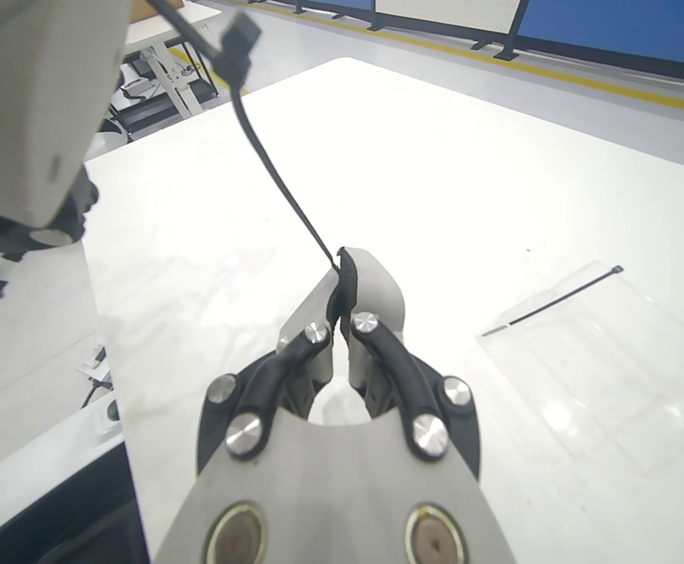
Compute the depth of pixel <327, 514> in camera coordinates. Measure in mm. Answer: Around 46 mm.
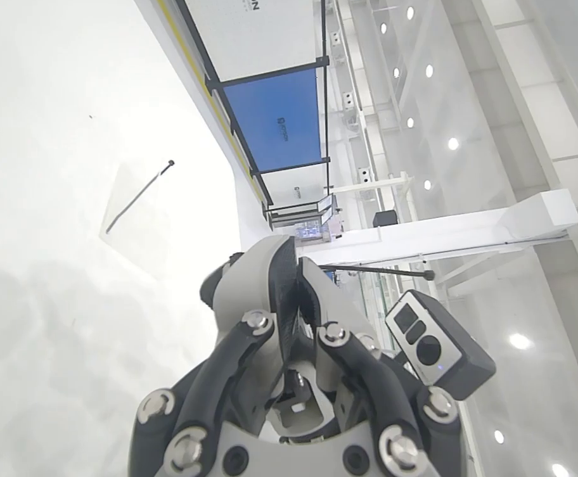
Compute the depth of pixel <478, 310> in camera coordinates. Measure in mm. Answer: Around 4112 mm.
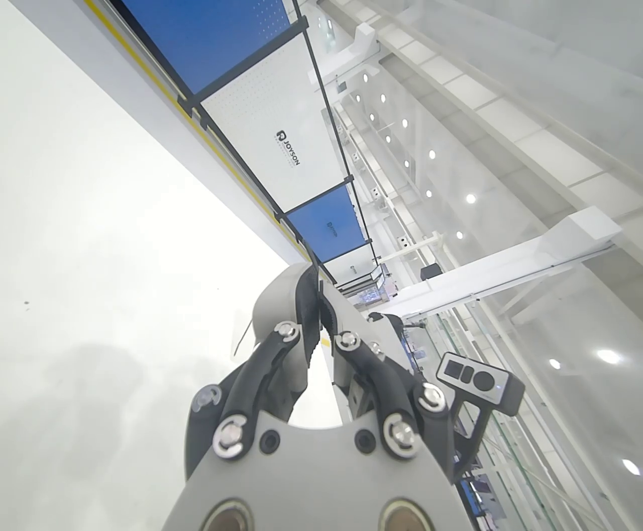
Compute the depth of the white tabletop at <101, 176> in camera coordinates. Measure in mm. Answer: Around 230 mm.
